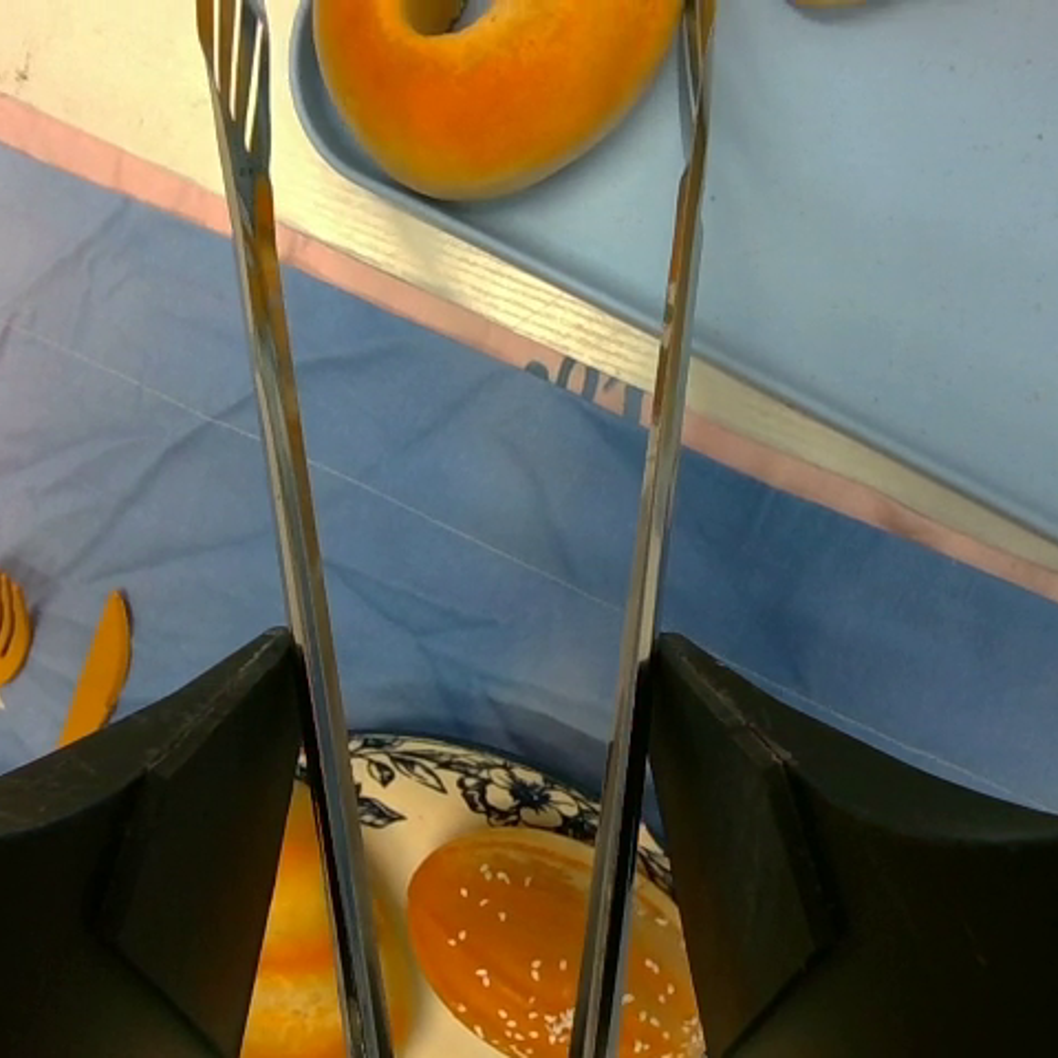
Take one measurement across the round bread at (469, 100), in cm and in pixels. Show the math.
Actual size ≈ 7.1 cm
Endpoints: (333, 100), (635, 100)
Apparent size = 635 − 333 = 302 px
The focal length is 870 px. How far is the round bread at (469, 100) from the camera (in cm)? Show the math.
Depth = focal length × actual size / apparent size = 870 × 7.1 / 302 = 20.5 cm
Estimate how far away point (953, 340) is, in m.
0.210
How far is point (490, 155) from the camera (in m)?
0.199
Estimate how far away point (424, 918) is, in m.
0.223
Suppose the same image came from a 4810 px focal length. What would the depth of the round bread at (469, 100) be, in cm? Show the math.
Depth = focal length × actual size / apparent size = 4810 × 7.1 / 302 = 113.1 cm
